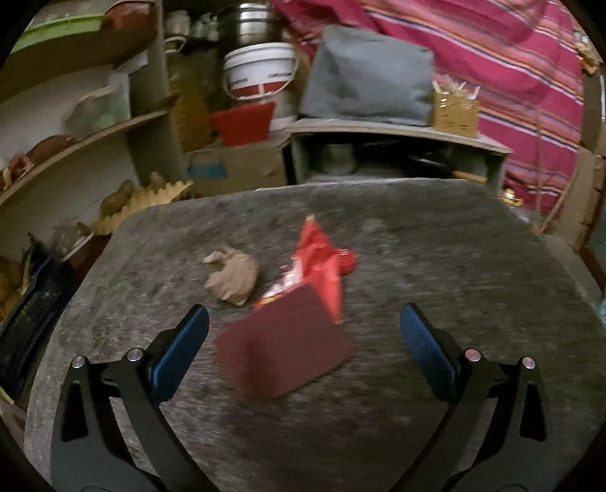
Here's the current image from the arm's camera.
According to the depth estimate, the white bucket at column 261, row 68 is 69.5 centimetres from the camera.
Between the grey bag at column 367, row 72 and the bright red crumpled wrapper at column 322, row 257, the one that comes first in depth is the bright red crumpled wrapper.
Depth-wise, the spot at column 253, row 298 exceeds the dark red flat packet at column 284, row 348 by 6.8 centimetres.
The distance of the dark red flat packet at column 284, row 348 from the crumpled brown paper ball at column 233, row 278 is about 8.2 centimetres.
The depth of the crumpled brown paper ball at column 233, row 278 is 19.7 centimetres.
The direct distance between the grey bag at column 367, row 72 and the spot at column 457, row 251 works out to 66.8 centimetres.
